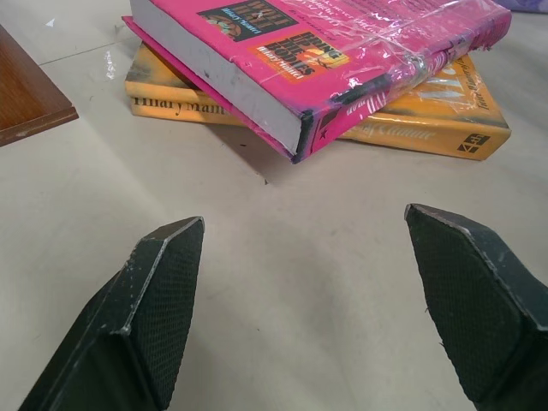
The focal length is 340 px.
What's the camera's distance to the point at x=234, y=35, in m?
Approximately 0.169 meters
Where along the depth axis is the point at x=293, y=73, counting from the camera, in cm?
Approximately 15.6 centimeters
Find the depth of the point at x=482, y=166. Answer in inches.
Approximately 9.1 inches
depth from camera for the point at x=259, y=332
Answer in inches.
Approximately 5.5 inches
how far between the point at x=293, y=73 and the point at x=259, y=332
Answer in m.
Approximately 0.116 meters
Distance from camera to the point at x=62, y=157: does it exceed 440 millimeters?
No
